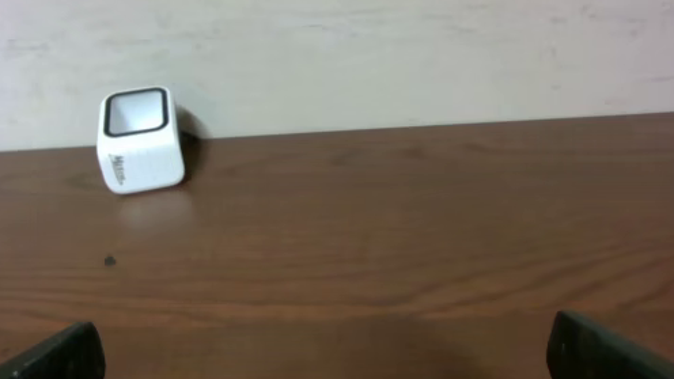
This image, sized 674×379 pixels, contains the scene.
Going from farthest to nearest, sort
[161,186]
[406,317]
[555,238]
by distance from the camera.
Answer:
[161,186] → [555,238] → [406,317]

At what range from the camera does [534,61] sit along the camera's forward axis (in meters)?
0.550

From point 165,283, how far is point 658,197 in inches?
17.91

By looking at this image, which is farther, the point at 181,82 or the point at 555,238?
the point at 181,82

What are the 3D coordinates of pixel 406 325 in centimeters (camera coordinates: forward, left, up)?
(30.5, -4.8, -9.4)

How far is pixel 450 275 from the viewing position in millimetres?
347

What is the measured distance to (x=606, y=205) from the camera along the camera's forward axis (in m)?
0.417

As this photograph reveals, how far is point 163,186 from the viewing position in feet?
1.587

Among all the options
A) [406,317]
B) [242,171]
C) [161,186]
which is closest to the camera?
[406,317]

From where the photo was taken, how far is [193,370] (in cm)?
28.2

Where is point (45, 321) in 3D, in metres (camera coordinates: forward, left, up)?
(0.327, 0.225, -0.102)

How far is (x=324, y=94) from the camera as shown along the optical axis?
0.570 metres

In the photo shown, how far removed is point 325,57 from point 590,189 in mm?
326

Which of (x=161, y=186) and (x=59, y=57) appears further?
(x=59, y=57)

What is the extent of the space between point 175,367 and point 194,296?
66mm

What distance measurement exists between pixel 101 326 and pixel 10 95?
1.400ft

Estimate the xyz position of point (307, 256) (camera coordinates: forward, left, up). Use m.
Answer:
(0.376, 0.025, -0.057)

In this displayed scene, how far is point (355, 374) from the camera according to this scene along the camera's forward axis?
0.898ft

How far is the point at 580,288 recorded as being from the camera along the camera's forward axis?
328 millimetres

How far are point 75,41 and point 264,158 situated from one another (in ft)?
0.906

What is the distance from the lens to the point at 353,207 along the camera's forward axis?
43.8 centimetres

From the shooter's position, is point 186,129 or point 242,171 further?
point 186,129

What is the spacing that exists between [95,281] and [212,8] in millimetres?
334
